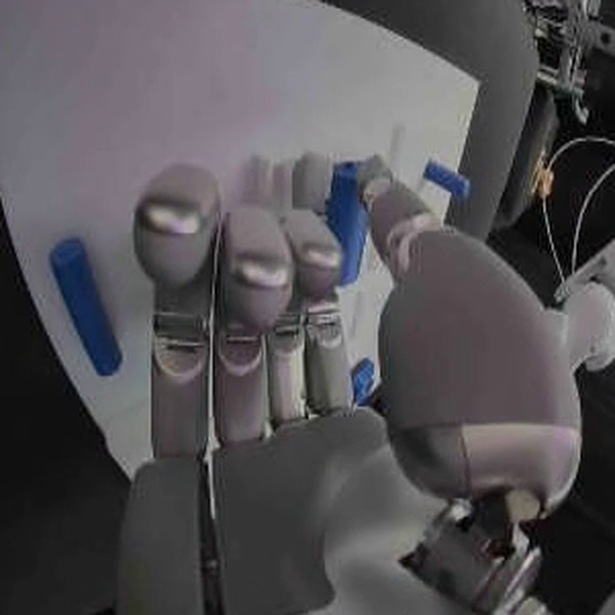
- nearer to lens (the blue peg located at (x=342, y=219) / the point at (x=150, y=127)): point at (x=150, y=127)
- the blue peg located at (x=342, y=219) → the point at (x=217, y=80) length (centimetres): 8.4
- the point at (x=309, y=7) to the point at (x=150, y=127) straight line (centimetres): 8.2
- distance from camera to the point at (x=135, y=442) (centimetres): 15.4
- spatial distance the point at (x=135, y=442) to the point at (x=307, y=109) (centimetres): 18.8
